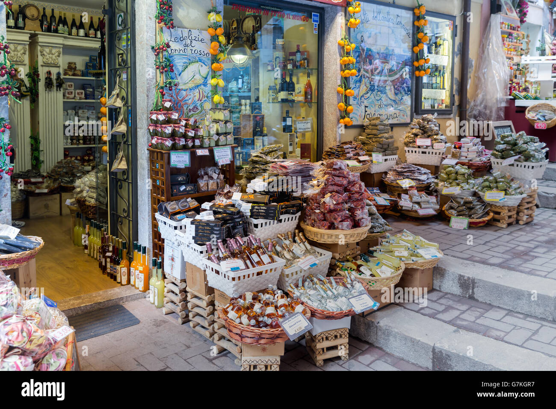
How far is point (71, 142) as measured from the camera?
9.09m

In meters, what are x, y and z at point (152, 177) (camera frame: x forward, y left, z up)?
(4.63, 1.18, 0.26)

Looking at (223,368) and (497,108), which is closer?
(223,368)

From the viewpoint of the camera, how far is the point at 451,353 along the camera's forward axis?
3.31m

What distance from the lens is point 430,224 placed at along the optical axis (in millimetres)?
6293

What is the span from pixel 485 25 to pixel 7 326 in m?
9.12

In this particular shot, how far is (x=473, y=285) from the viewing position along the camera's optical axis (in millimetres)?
4266

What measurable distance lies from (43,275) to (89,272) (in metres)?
0.44

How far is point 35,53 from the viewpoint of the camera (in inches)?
333

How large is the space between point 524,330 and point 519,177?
342 centimetres

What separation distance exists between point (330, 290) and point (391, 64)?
15.3 feet

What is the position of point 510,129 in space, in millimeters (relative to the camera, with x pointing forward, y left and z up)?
(8680, -4104, 1323)

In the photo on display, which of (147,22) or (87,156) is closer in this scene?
(147,22)

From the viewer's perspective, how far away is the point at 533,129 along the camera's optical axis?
871 centimetres

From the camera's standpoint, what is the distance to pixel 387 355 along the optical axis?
3.68 m

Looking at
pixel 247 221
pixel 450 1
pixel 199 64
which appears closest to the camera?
pixel 247 221

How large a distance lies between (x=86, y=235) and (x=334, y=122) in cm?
348

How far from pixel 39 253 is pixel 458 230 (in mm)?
5007

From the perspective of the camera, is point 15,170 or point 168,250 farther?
point 15,170

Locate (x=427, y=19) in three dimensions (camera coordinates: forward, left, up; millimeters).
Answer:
(7734, -2341, 2898)

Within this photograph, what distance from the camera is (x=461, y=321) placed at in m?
3.85
